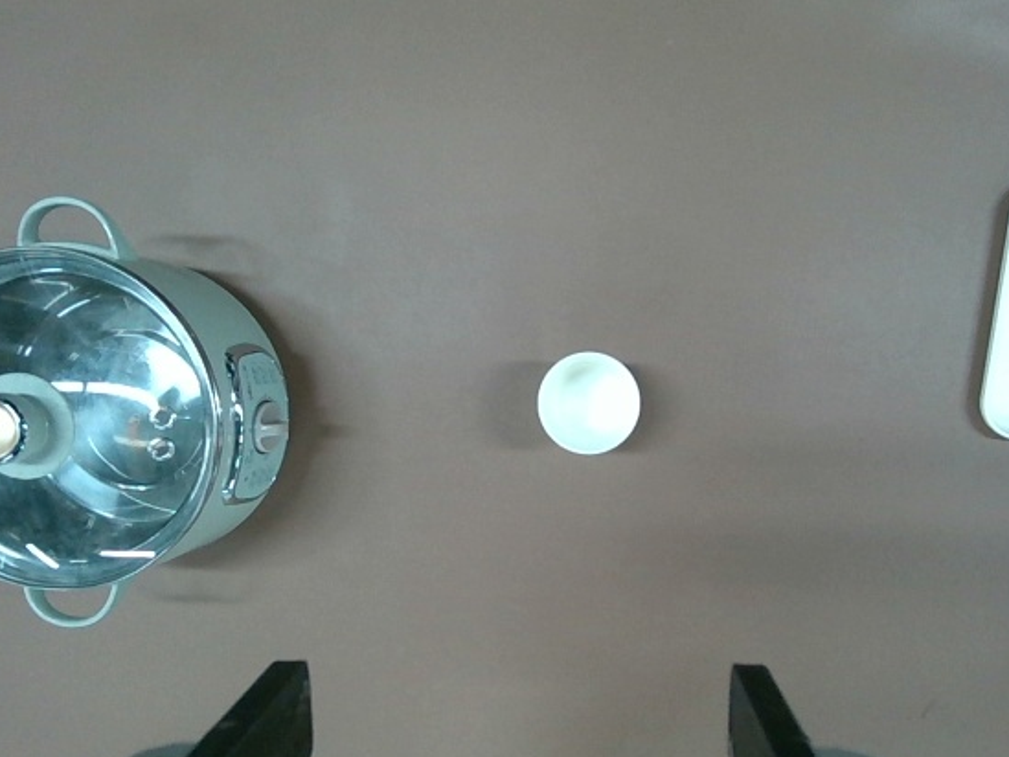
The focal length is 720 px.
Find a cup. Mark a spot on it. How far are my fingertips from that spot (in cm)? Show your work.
Where the fingertips would meet: at (519, 703), depth ≈ 16.4 cm
Cup: at (589, 397), depth ≈ 54.9 cm
Ahead = object depth − fingertip depth = 54.9 − 16.4 = 38.5 cm
Right of the fingertips ≈ 2.9 cm
Down from the fingertips ≈ -9.0 cm
Straight-line distance = √(ahead² + right² + down²) = √(38.5² + 2.9² + (-9.0)²) = 39.6 cm
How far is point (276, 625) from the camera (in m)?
0.646
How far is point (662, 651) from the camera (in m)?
0.642
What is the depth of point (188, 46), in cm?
59.5
